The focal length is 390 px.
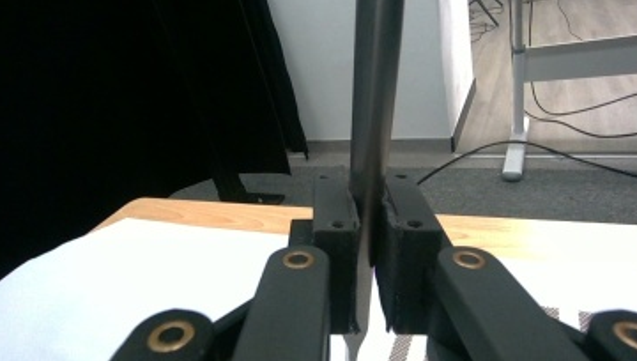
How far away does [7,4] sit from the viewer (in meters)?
1.09

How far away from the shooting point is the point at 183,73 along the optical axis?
1.40 meters

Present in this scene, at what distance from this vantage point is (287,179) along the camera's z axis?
1.90m

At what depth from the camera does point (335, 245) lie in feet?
0.26

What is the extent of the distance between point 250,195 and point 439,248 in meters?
1.71

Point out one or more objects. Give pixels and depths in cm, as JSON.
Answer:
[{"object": "knife", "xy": [374, 78], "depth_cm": 7.7}]

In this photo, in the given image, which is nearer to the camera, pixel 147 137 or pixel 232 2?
pixel 232 2

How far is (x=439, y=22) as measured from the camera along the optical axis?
1508 mm

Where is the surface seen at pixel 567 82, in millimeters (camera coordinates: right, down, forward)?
(1336, -528, 2018)

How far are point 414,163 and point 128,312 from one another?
4.931ft

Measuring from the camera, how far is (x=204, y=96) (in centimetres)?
147.6

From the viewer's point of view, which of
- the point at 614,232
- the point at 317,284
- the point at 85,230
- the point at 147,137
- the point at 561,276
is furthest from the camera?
the point at 147,137

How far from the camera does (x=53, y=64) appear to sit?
47.88 inches

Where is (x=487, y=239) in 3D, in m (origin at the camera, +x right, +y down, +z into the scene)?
(0.160, 0.056, 0.361)

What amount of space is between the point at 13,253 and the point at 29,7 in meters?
0.73

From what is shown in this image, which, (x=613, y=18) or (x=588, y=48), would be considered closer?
(x=588, y=48)

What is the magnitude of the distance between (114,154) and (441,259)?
5.086 ft

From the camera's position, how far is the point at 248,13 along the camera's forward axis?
4.445ft
